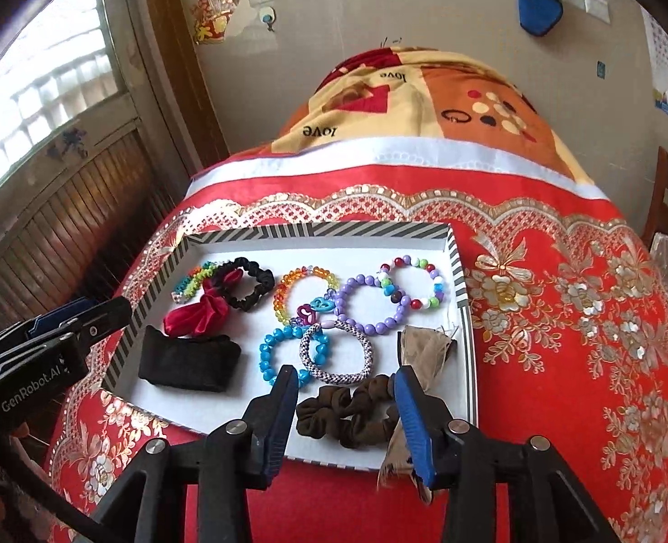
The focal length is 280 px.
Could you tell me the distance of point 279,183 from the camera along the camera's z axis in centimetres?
37.5

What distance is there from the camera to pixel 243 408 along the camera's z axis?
0.197 metres

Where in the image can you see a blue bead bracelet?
[278, 353]

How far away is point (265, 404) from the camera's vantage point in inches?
3.40

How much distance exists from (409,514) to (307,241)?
278 millimetres

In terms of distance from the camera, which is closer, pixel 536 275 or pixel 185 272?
pixel 536 275

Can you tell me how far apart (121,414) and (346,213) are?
34.0 centimetres

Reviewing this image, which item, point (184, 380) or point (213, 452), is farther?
point (184, 380)

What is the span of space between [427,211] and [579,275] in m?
0.202

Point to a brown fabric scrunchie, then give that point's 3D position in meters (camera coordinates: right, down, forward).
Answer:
(349, 414), at (0.010, 0.093, 0.165)

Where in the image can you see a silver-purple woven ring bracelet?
(337, 353)

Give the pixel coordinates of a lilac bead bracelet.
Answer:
[371,305]

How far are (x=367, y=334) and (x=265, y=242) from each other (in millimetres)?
169

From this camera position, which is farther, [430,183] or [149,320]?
[430,183]

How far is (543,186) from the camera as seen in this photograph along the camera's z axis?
0.930 ft

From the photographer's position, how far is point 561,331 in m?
0.194

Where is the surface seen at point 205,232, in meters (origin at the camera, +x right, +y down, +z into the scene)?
(-0.163, -0.052, 0.329)

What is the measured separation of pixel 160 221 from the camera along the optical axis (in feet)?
1.887

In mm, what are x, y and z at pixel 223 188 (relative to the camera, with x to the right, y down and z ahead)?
(-169, -130, 394)

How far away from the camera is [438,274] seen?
0.835 ft

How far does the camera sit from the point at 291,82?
0.564 m
